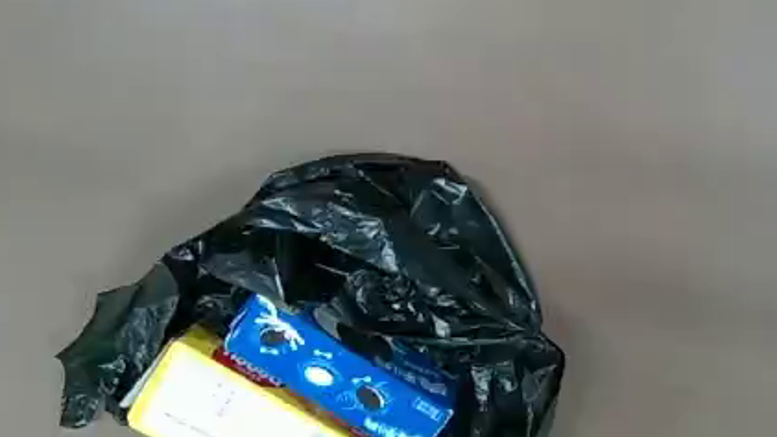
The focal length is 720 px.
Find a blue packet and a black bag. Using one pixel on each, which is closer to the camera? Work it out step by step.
Blue packet: pixel (344, 373), depth ≈ 54.5 cm
Black bag: pixel (447, 255), depth ≈ 49.5 cm
Compare the depths: 49.5 < 54.5
Closer: black bag
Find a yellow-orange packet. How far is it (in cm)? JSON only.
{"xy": [262, 428], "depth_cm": 58.5}
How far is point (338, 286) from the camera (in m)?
0.48
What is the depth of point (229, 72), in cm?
54.5
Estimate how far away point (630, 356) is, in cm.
60.3
